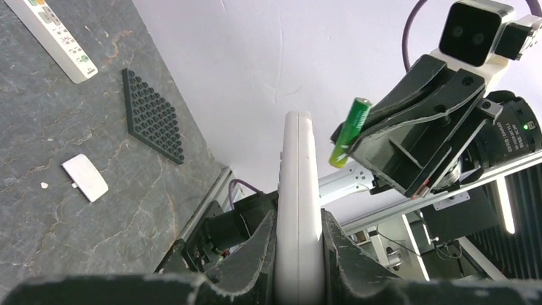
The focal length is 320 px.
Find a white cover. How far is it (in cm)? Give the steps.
Position in the image: (84, 177)
Edges: (71, 158), (98, 198)
Size in the image = √((98 - 71)² + (198 - 158)²) = 48 px
Real size ≈ 5.0 cm
Distance from the camera = focal length · real size / size in the image = 320 · 5.0 / 48 = 33.3 cm
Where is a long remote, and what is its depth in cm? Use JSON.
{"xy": [53, 36], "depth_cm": 35.4}
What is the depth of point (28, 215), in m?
0.266
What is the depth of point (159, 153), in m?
0.520
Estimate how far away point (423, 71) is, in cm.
24.1
